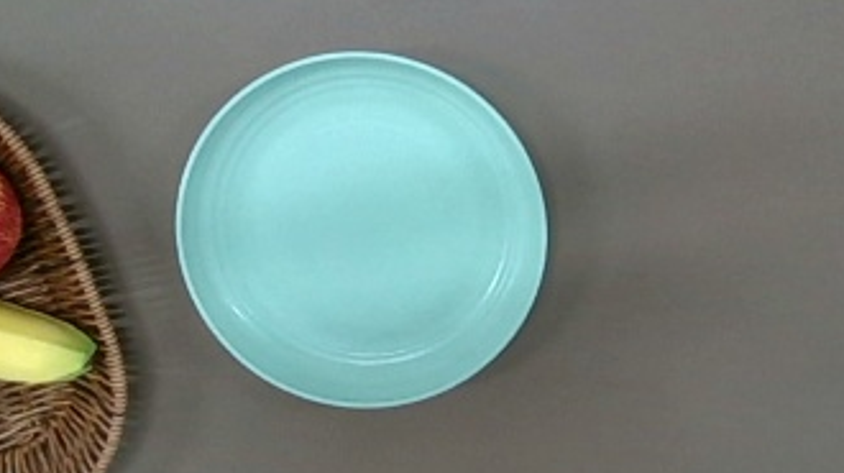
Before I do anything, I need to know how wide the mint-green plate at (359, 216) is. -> 0.197 meters
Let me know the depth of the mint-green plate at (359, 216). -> 0.548 meters
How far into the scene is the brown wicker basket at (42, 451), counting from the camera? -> 0.567 meters
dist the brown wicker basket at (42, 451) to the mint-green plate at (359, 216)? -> 0.231 meters
